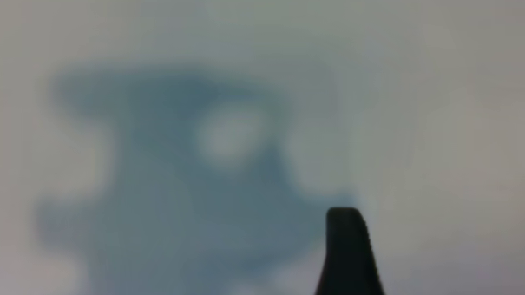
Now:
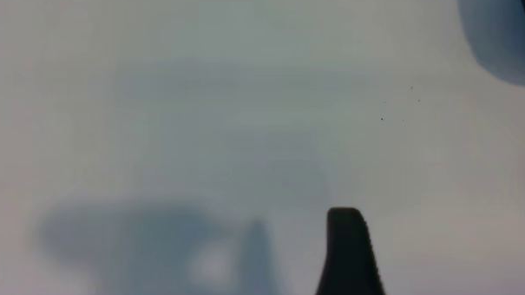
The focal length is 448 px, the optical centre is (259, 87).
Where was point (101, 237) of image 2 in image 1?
[103, 174]
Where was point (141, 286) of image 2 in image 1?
[146, 226]
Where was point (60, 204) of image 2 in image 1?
[59, 137]
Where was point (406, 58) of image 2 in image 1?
out of view
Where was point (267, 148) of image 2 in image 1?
[282, 85]
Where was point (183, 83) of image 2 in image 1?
[190, 6]
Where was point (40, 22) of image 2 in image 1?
out of view
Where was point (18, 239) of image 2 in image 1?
[17, 173]
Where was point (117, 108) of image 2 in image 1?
[116, 32]
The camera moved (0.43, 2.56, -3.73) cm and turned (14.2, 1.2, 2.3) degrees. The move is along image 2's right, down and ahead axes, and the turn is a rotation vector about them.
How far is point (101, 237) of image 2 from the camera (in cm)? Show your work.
Same point in image 1: (103, 174)
Lens distortion: small
Corrected for the turn = (103, 174) rotated by (-14.2, -1.2, -2.3) degrees = (85, 306)
Disparity in y = 306 - 237 = 69 px
Pixels from centre = 306 - 87 = 219 px
Depth = (focal length × move down - pixels from centre × move ahead) / disparity = (448 × 2.56 - 219 × (-3.73)) / 69 = (1146.88 - (-816.87)) / 69 = 1963.75 / 69 = 28.5 cm
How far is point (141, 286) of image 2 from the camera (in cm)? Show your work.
Same point in image 1: (146, 226)
Lens distortion: small
Corrected for the turn = (146, 226) rotated by (-14.2, -1.2, -2.3) degrees = (130, 368)
Disparity in y = 368 - 286 = 82 px
Pixels from centre = 368 - 87 = 281 px
Depth = (focal length × move down - pixels from centre × move ahead) / disparity = (448 × 2.56 - 281 × (-3.73)) / 82 = (1146.88 - (-1048.13)) / 82 = 2195.01 / 82 = 26.8 cm
